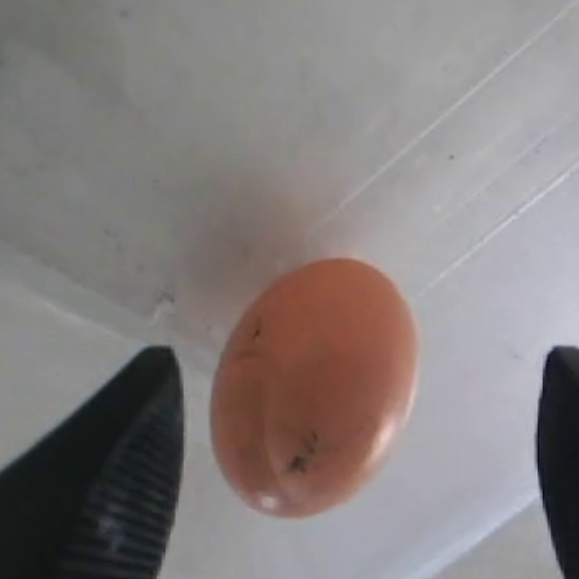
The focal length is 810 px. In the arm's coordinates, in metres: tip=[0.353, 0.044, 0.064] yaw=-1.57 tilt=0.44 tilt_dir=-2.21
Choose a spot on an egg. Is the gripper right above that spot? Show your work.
Egg: pixel (318, 386)
Going straight down, the gripper lands at: (257, 162)
Offset right in the picture ≈ 0.001 m
Offset up in the picture ≈ -0.029 m
Picture right, in the arm's axes = (cos(yaw), sin(yaw)) = (cos(-1.57), sin(-1.57)) = (0.001, -1.000)
Picture up, in the arm's axes = (-sin(yaw), cos(yaw)) = (1.000, 0.001)
Move = offset right × picture right + offset up × picture up = 0.001 × (0.001, -1.000) + (-0.029) × (1.000, 0.001) = (-0.029, -0.001) m
New position = tip + move = (0.353, 0.044) + (-0.029, -0.001) = (0.324, 0.043) m
Distance to move = √((-0.029)² + (-0.001)²) = 0.029 m
Lined up (within 0.02 m)? 0.029 ≥ 0.02, so no
